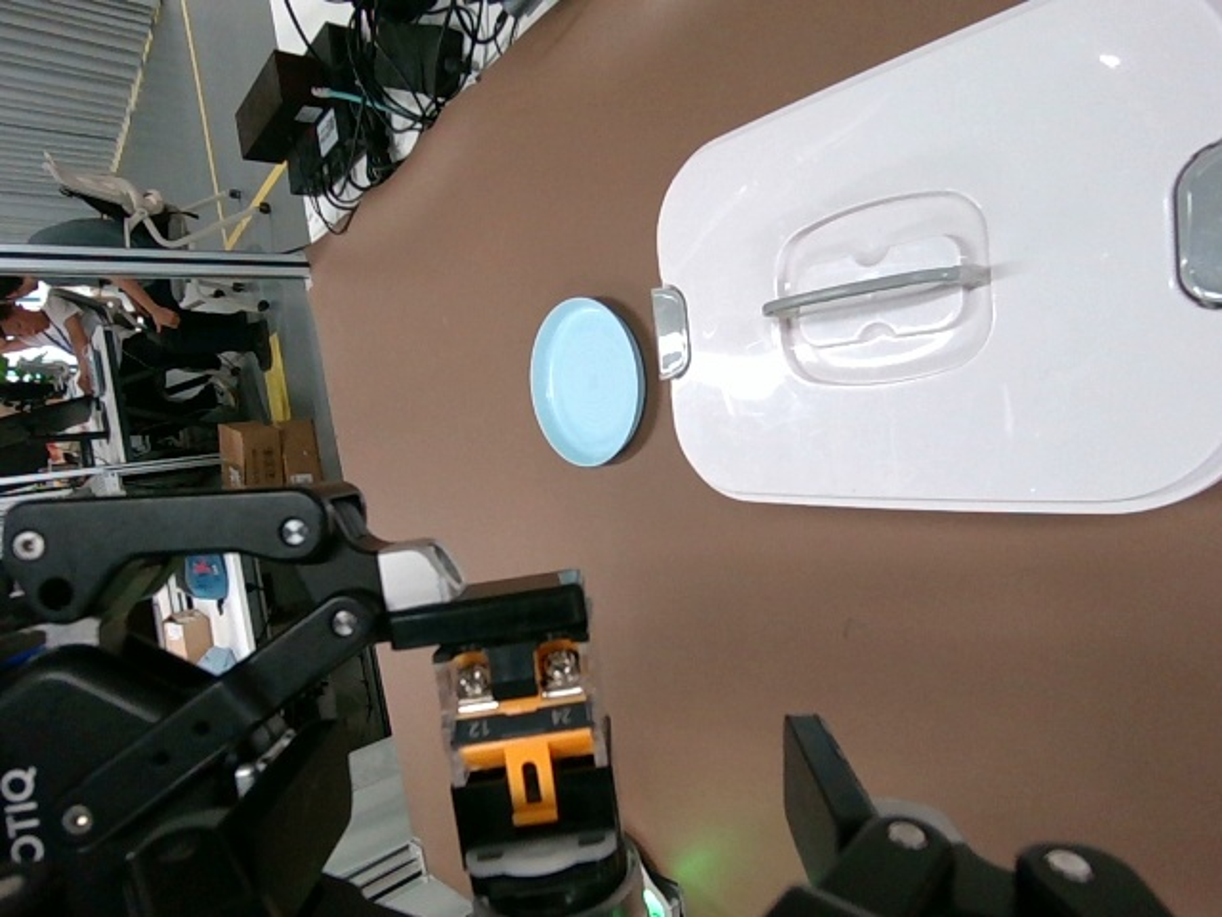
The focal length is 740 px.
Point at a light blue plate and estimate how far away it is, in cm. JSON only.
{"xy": [587, 373], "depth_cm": 80.3}
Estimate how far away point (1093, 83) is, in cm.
31.8
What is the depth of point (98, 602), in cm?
11.9
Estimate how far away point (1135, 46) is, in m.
0.306
